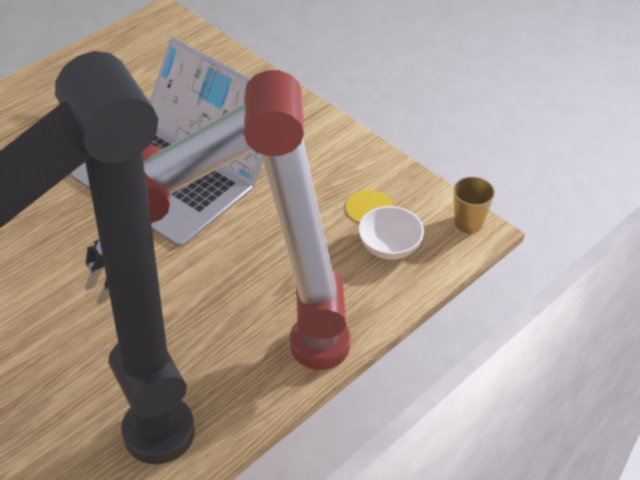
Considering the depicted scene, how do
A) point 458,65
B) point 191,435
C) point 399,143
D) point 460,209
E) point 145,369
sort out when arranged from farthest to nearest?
point 458,65 > point 399,143 > point 460,209 > point 191,435 > point 145,369

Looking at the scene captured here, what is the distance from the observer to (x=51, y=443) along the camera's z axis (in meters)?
1.737

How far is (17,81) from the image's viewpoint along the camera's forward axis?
239.9 centimetres

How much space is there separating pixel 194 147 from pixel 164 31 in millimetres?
1131

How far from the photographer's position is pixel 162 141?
7.350 ft

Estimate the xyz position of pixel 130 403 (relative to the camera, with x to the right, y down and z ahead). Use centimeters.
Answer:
(-29.3, 25.3, 157.3)

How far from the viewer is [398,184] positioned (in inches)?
85.53

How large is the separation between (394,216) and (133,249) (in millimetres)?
816

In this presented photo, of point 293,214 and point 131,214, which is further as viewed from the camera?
point 293,214

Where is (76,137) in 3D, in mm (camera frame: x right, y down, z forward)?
(-285, -120, 1190)

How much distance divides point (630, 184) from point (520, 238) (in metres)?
1.373

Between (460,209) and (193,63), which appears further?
(193,63)

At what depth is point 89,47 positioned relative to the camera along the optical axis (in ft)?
8.169

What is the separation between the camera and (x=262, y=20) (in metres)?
3.897

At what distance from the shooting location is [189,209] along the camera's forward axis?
210.1 cm

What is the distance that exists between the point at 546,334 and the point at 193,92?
1.182m

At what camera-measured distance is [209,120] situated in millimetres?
2190
